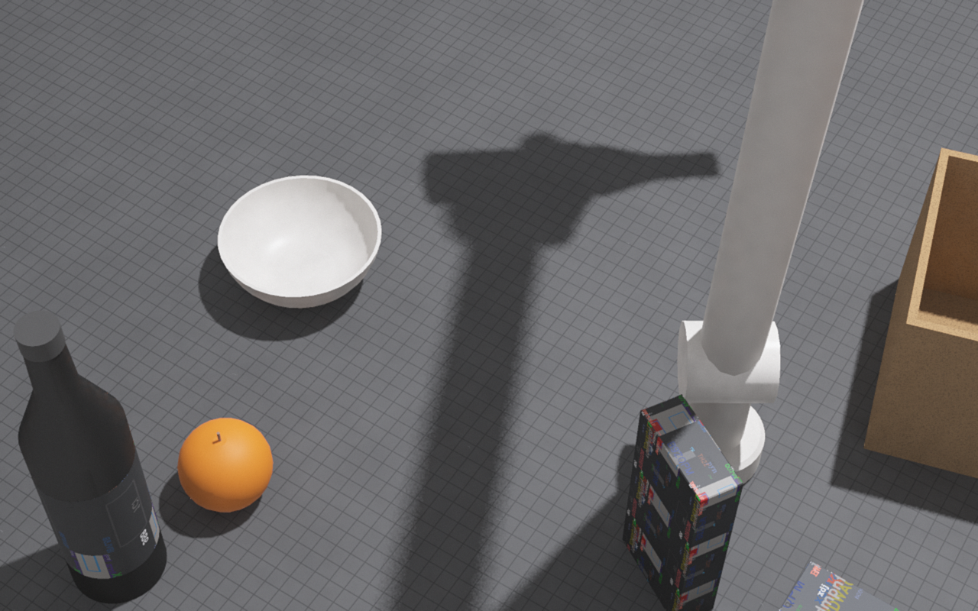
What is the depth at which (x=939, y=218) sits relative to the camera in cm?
135.6

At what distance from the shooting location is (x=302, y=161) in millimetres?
1529

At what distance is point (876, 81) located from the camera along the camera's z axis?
160.7 centimetres

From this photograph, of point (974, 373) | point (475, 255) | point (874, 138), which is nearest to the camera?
point (974, 373)

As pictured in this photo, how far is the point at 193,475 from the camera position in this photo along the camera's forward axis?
4.027 ft

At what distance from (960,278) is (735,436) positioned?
0.980ft

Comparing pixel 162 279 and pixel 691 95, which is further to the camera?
pixel 691 95

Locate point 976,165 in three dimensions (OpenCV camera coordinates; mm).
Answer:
(409, -118, 1299)

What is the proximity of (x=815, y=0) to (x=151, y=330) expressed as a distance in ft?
2.450

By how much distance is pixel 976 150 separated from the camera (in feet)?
5.064

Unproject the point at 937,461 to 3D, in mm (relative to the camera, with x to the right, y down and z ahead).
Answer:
(376, 131, 1298)

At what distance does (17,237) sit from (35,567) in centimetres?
36.3

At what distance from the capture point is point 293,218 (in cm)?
145.6

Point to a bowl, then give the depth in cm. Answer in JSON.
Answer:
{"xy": [299, 240], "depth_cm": 145.5}

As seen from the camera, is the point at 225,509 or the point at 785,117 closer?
the point at 785,117

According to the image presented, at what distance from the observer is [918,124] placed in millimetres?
1566

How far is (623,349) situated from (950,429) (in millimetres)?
289

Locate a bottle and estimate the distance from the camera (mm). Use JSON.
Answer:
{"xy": [86, 470], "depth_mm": 1078}

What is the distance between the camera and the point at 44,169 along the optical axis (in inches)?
59.85
